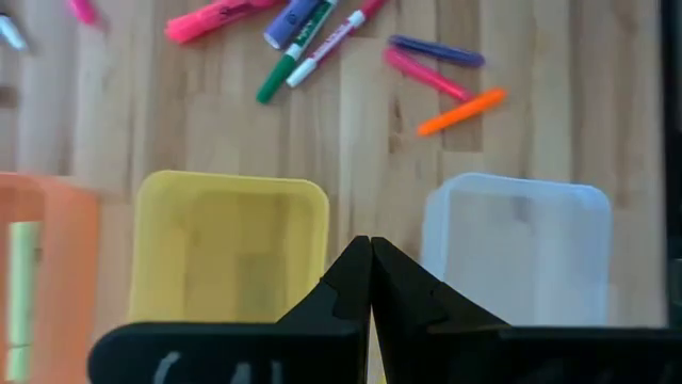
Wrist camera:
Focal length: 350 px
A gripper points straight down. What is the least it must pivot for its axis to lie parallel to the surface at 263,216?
87 deg
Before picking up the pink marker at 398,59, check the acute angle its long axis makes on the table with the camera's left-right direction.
29 deg
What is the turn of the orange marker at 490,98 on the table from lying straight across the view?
27 deg
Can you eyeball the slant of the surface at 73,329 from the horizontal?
85 deg
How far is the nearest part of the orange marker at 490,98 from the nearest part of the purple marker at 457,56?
2.4cm
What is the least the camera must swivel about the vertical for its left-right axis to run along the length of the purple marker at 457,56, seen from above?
11 deg
